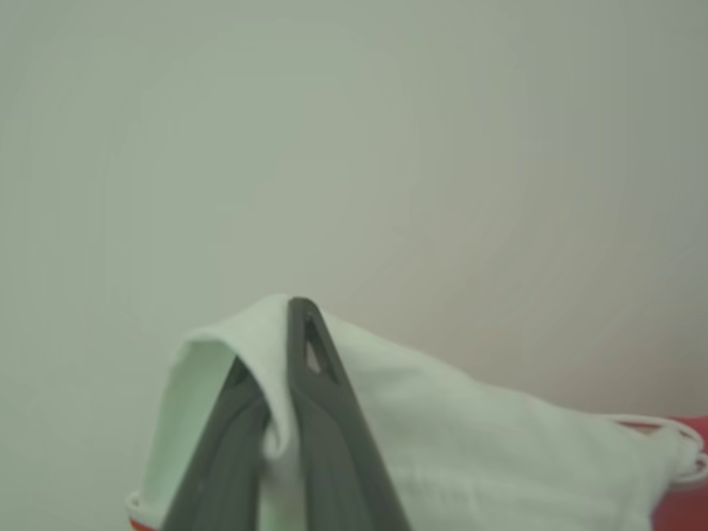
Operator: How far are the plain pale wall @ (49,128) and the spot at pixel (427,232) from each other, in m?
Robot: about 0.233 m
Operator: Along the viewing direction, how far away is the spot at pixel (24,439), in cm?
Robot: about 20.5 cm
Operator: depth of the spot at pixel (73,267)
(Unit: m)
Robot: about 0.220 m
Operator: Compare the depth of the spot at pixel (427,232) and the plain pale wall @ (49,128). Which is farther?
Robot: the spot at pixel (427,232)
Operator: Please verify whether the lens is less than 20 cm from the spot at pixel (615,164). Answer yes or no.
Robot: no
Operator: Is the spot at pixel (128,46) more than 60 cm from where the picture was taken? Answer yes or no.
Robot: no
